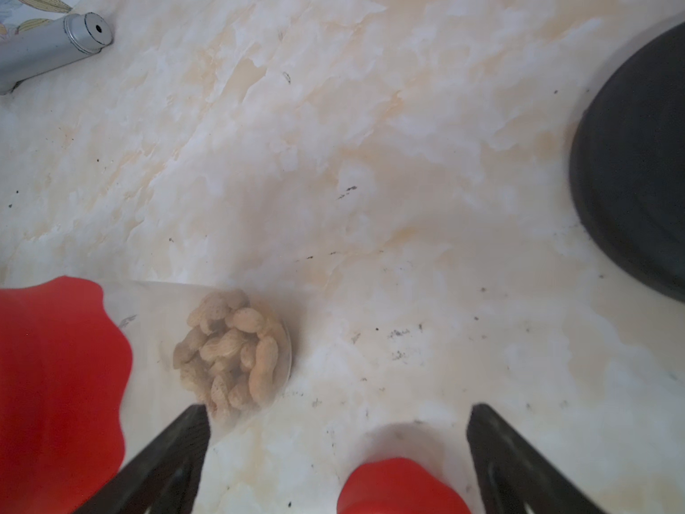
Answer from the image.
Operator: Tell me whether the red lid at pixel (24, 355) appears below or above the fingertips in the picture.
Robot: above
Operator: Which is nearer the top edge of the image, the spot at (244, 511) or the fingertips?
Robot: the fingertips
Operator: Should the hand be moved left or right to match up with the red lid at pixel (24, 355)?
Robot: left
